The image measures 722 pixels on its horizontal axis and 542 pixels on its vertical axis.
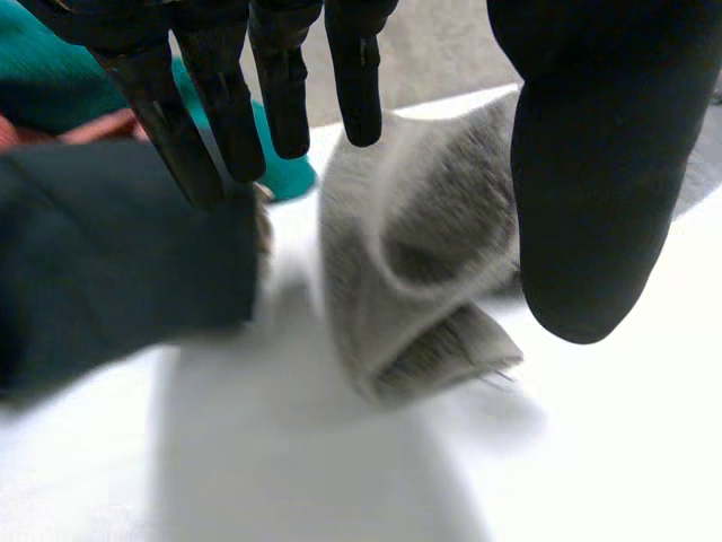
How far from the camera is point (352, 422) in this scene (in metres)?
0.136

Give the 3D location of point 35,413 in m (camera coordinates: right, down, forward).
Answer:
(-0.116, 0.049, 0.156)

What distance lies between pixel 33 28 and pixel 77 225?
12.9cm

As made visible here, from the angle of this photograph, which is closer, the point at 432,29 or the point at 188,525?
the point at 188,525

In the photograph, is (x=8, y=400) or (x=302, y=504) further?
(x=8, y=400)

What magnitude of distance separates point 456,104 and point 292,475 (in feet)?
1.906

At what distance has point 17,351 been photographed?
0.540 ft

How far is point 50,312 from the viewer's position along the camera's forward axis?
17.0 centimetres

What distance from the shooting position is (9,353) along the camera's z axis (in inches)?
6.44

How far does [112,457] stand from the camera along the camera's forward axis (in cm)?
13.9

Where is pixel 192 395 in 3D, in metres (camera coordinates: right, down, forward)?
(-0.060, 0.043, 0.156)

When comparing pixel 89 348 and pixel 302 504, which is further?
pixel 89 348

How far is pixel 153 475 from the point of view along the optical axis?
0.429ft

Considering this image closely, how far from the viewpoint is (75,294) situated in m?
0.172

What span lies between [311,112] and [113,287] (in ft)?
1.669

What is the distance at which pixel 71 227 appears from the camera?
0.559ft

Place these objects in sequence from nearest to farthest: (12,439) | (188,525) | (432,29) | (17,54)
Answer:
(188,525), (12,439), (17,54), (432,29)

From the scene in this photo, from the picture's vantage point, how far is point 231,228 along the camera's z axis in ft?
0.578

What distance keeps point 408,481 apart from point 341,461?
0.020m

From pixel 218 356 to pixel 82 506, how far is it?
6.3 centimetres

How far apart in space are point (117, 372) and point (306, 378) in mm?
77

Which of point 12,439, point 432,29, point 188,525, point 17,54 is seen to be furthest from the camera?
point 432,29

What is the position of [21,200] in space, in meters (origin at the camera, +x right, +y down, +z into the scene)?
(-0.129, -0.028, 0.167)
